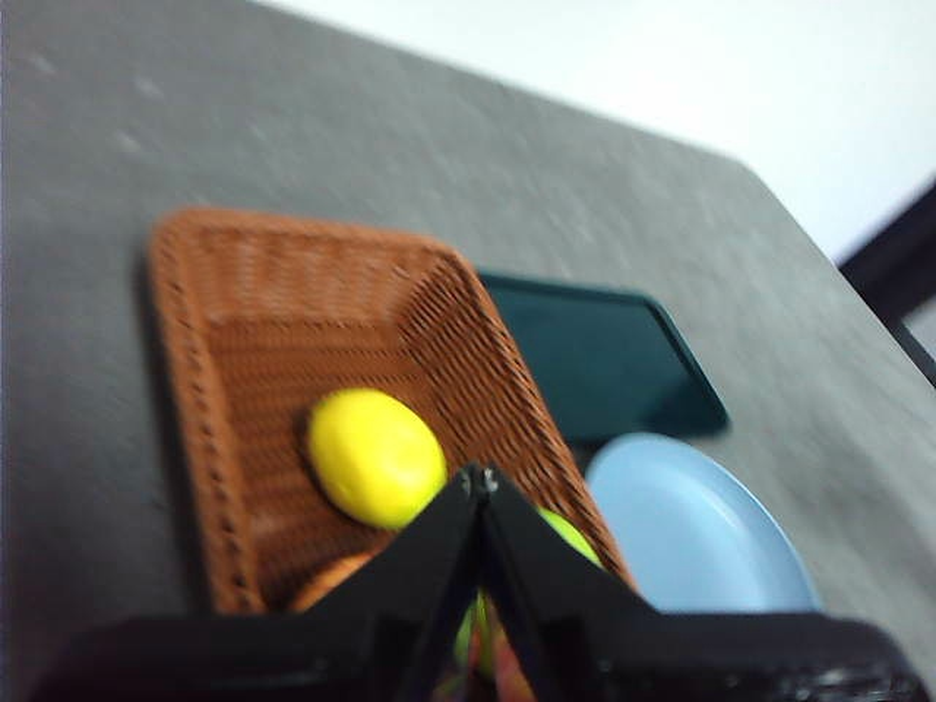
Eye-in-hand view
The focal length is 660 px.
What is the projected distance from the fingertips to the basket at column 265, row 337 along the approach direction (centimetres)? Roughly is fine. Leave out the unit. 26
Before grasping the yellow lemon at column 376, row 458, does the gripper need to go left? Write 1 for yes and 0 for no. 1
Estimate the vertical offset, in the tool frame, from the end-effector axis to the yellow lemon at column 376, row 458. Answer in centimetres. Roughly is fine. down: 8
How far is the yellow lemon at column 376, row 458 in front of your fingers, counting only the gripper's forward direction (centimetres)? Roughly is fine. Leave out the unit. 16
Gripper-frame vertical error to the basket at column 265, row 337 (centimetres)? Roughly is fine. down: 6
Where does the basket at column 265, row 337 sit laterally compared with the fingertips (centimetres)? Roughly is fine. left: 12
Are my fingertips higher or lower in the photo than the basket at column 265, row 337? lower
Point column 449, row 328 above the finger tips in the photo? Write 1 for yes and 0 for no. 1
